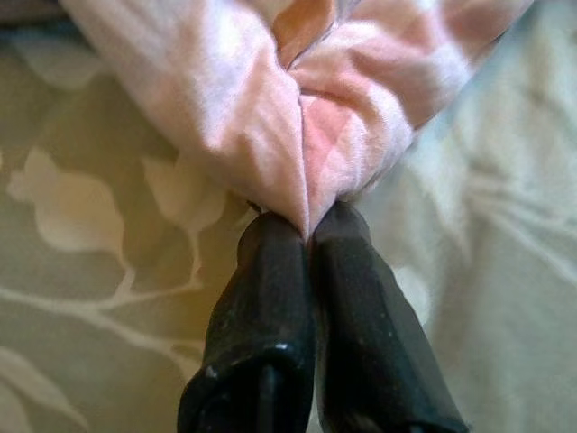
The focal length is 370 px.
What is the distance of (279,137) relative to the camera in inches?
3.27

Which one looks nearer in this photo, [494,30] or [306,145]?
[306,145]

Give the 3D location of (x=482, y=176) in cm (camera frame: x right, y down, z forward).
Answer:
(6.0, -1.1, 10.7)

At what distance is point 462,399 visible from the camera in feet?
0.318

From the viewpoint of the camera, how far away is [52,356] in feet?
0.334

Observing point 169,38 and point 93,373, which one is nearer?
point 169,38

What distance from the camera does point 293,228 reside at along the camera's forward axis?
0.079m

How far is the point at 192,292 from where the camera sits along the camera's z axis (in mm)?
103

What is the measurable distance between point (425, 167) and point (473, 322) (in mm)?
46

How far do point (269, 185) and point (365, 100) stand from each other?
0.114 ft

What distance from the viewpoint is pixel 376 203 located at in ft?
0.329

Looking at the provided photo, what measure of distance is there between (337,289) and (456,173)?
65mm

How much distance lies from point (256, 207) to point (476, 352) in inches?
2.87

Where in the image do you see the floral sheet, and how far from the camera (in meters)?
(81,234), 0.105 meters

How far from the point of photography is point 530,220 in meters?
0.107

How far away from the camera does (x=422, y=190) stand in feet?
0.335

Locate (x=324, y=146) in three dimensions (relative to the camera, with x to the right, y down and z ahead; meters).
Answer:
(0.010, -0.016, 0.087)
